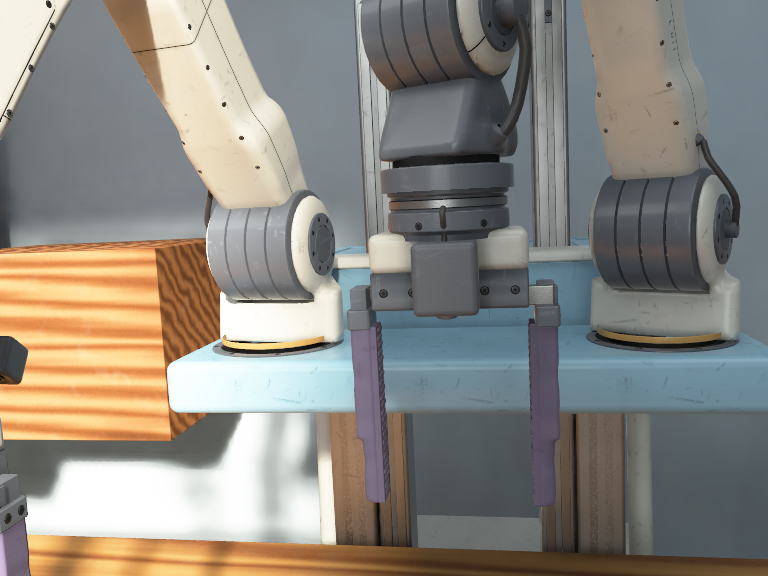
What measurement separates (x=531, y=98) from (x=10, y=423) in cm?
115.4

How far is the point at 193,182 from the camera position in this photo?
174.1cm

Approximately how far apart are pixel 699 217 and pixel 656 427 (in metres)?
1.176

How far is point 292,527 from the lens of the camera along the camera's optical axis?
180.9 centimetres

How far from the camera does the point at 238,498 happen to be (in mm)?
1824

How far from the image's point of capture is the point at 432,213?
13.52 inches

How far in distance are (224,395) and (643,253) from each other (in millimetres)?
393

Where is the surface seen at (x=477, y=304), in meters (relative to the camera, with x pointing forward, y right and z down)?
(0.337, 0.045, 0.008)

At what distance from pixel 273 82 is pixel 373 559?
119.8 centimetres

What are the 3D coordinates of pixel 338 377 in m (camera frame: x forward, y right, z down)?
(0.624, -0.040, 0.079)

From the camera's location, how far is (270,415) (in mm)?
1782

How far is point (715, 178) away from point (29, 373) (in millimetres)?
1237

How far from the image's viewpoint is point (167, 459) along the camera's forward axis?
184.3 centimetres

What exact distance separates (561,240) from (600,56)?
0.878 ft

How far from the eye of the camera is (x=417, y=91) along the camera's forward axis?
35.8 cm

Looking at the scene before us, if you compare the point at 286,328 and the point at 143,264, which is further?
the point at 143,264

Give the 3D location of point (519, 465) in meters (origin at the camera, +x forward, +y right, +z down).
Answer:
(1.693, 0.326, 0.427)

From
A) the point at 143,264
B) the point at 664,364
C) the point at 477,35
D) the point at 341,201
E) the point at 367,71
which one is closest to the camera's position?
the point at 477,35

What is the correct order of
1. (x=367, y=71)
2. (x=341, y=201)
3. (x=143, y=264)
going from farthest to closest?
(x=341, y=201) → (x=143, y=264) → (x=367, y=71)

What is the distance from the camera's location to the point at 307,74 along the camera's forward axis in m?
1.663

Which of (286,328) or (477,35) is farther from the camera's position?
(286,328)

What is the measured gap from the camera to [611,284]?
0.655 metres

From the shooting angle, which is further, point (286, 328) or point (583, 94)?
point (583, 94)
